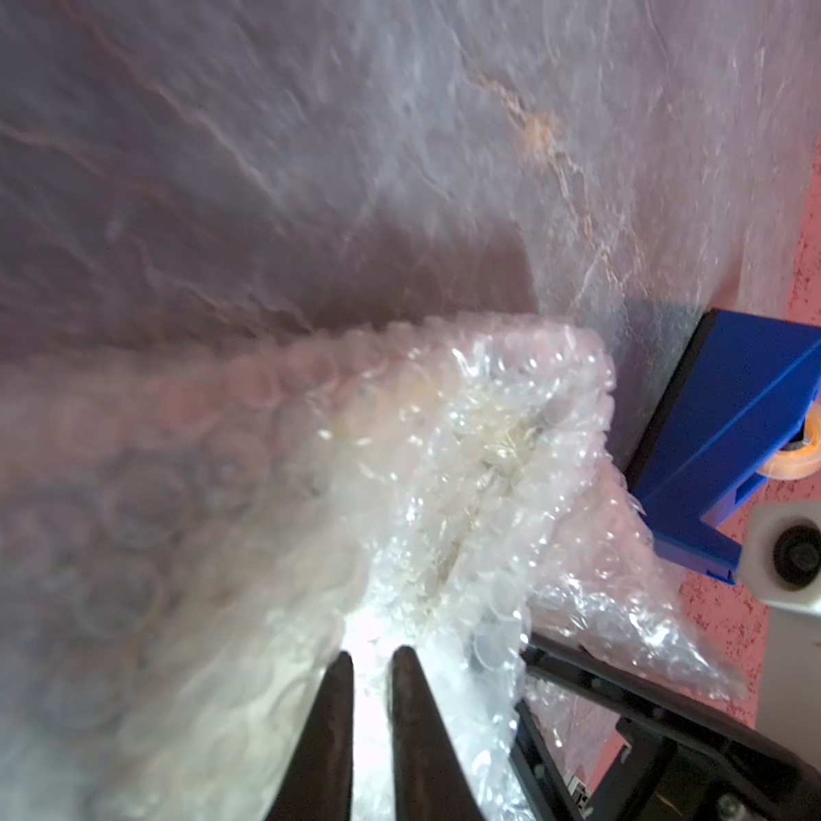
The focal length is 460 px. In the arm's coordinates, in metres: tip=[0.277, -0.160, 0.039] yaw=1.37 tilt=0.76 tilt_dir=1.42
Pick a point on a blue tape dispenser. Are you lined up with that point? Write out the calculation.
Blue tape dispenser: at (733, 428)
Going straight down, the gripper lands at: (297, 591)
Offset right in the image ~ 0.272 m
Offset up in the image ~ -0.038 m (measured parallel to the ground, though from here the point appears above the landing spot)
Image right, in the arm's axes = (cos(yaw), sin(yaw)) = (cos(1.37), sin(1.37)) = (0.199, 0.980)
Image up, in the arm's axes = (-sin(yaw), cos(yaw)) = (-0.980, 0.199)
Move = offset right * image right + offset up * image up = 0.272 * (0.199, 0.980) + (-0.038) * (-0.980, 0.199) = (0.091, 0.259) m
New position = tip + move = (0.277, -0.160) + (0.091, 0.259) = (0.368, 0.099) m
Distance to move = sqrt(0.091**2 + 0.259**2) = 0.275 m
Lined up (within 0.02 m)? 0.275 >= 0.02, so no
